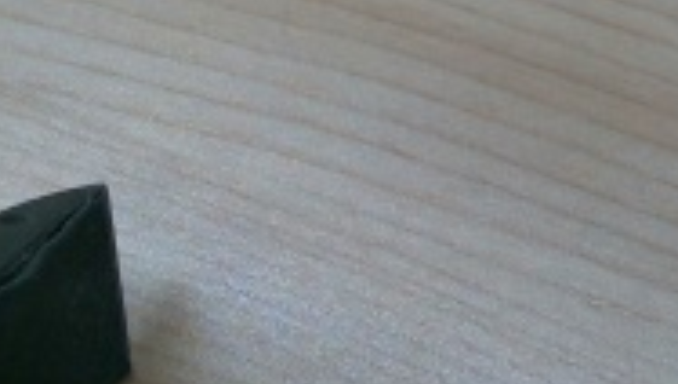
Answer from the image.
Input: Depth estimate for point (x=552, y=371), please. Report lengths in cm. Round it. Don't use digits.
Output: nine centimetres
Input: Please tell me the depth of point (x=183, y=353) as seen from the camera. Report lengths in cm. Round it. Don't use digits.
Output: ten centimetres
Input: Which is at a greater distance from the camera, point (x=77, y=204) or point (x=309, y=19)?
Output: point (x=309, y=19)
